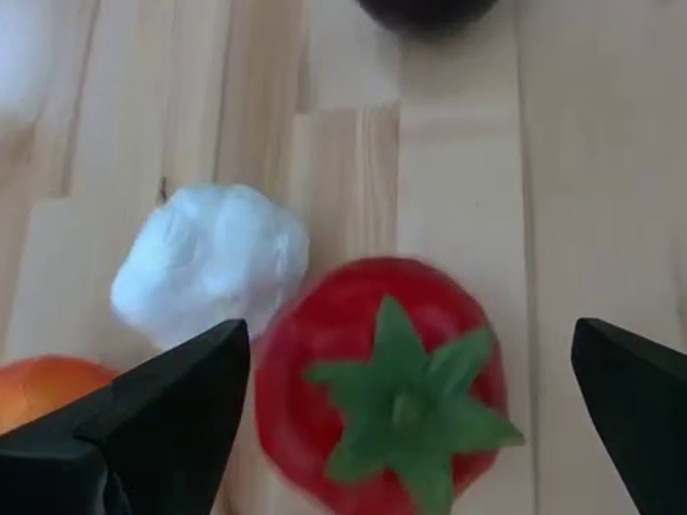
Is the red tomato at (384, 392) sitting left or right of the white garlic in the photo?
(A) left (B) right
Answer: (B)
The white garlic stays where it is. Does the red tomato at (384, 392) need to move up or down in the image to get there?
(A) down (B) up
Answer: (B)
